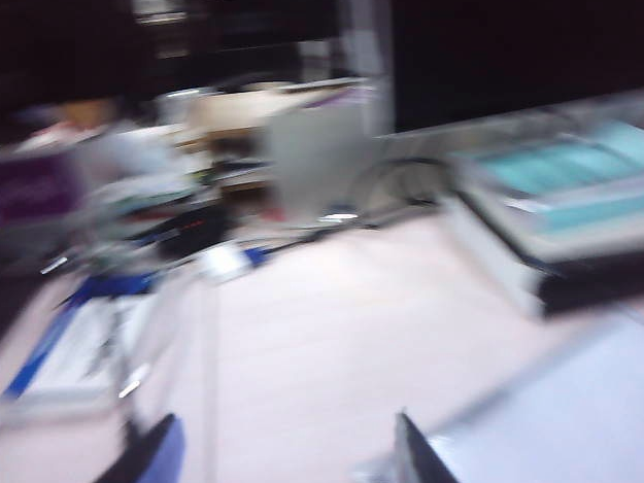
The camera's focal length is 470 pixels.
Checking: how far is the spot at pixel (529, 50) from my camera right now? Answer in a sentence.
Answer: The estimated depth of the spot at pixel (529, 50) from the camera is 42.7 cm.
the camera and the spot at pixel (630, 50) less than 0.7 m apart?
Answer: yes
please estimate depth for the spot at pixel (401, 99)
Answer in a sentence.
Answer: From where the picture was taken, the spot at pixel (401, 99) is about 42.8 cm away.
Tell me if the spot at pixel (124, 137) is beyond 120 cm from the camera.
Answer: no
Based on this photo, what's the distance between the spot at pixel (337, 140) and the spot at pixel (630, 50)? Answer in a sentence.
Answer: Taking depth into account, the spot at pixel (337, 140) and the spot at pixel (630, 50) are 32.2 cm apart.
